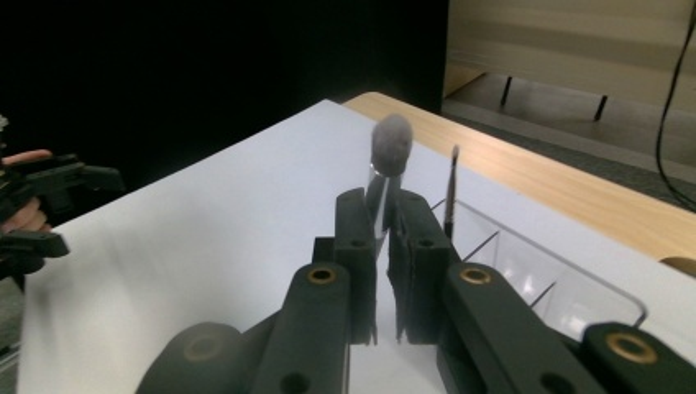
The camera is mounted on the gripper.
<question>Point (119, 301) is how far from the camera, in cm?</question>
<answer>Maybe 37.3 cm.</answer>
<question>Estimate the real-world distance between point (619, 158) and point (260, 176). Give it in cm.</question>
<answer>Looks like 144.2 cm.</answer>
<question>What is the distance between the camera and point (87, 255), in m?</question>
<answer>Approximately 0.441 m.</answer>
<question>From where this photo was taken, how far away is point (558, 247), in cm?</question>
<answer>The camera is 32.4 cm from point (558, 247).</answer>
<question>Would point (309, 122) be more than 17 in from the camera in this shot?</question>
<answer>yes</answer>
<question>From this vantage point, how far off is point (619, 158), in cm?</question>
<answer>135.0 cm.</answer>
